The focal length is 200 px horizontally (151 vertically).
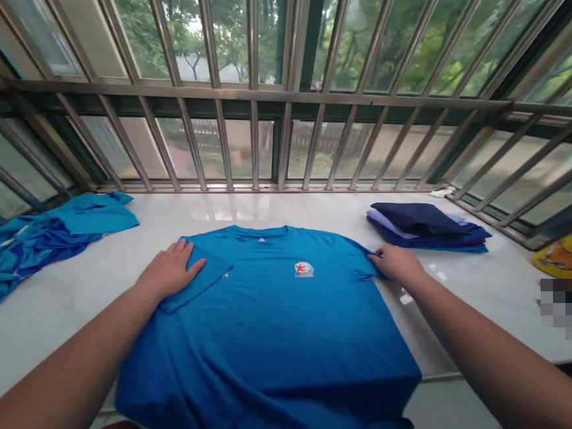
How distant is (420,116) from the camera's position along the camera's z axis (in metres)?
0.65

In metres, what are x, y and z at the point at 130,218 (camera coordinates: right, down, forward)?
(-0.481, 0.017, 0.613)

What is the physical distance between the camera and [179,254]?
50.5 centimetres

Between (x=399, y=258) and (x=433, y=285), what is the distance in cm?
9.2

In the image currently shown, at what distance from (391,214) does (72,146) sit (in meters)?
1.08

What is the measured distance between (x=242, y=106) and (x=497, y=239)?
1.02 metres

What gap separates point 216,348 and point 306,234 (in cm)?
38.8

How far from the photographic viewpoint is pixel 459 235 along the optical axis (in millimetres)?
564

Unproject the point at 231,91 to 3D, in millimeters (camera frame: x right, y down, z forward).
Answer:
(-143, -424, 497)

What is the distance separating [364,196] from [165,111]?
2.630 ft

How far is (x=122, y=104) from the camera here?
21.90 inches

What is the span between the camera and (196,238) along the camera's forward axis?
57.0cm

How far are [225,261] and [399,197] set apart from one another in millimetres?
773

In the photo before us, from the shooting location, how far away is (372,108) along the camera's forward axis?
1.989 ft

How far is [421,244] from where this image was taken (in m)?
0.57

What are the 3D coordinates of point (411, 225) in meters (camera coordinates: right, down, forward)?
(0.324, 0.038, 0.541)

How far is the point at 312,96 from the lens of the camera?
54.5cm

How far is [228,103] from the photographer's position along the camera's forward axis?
22.48 inches
